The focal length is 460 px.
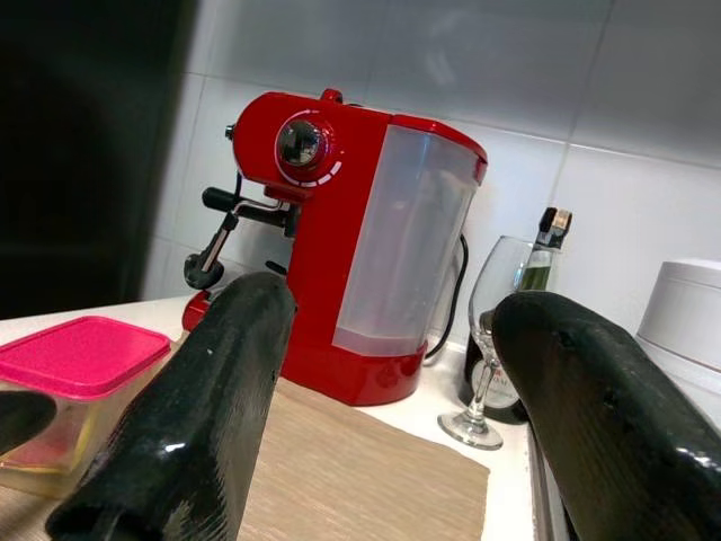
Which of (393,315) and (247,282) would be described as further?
(393,315)

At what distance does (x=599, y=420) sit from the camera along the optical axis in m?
0.064

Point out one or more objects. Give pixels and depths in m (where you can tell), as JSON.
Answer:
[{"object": "wine glass", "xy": [486, 304]}, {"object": "coffee machine", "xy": [349, 237], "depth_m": 0.438}]

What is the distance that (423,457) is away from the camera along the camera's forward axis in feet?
1.230

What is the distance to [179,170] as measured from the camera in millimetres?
776

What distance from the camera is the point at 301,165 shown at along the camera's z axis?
0.440 metres

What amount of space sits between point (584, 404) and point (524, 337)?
22 mm

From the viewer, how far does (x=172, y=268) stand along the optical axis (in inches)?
31.12

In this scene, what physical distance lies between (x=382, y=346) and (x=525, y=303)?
36.5 cm

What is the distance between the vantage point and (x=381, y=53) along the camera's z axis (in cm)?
65.6

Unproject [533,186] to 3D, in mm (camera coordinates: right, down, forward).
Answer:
(232, -102, 586)

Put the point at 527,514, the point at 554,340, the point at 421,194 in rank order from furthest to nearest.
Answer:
the point at 421,194
the point at 527,514
the point at 554,340

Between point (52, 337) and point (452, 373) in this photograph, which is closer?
point (52, 337)

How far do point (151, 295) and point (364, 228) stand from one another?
528mm

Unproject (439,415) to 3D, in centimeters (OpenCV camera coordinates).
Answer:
(8.8, 15.6, 47.0)

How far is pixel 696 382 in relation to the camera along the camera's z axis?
336 mm

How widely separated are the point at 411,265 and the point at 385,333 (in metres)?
0.071

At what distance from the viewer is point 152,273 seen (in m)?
0.797
